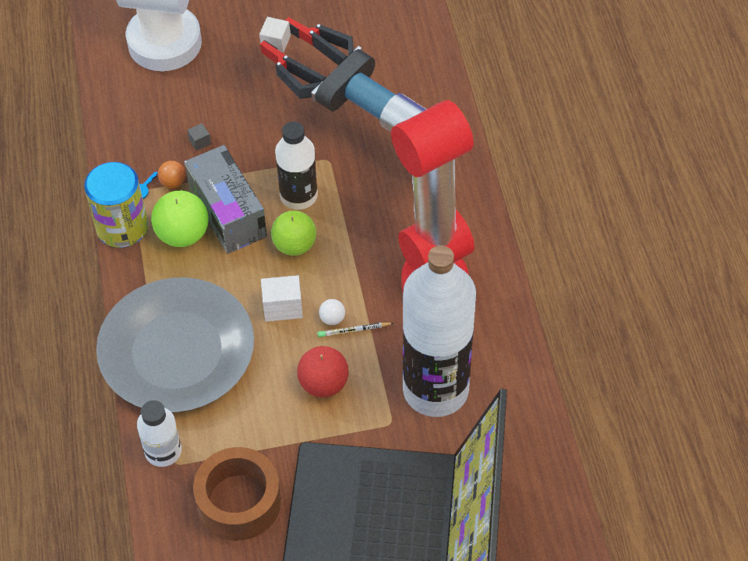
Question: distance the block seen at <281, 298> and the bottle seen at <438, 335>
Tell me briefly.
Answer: About 0.30m, straight-line.

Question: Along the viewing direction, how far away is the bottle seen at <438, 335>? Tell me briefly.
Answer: I'd estimate 1.93m.

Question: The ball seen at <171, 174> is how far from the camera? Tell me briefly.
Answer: The depth is 2.29m.

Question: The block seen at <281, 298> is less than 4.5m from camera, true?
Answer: yes

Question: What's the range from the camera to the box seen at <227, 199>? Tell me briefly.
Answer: Around 2.22m.

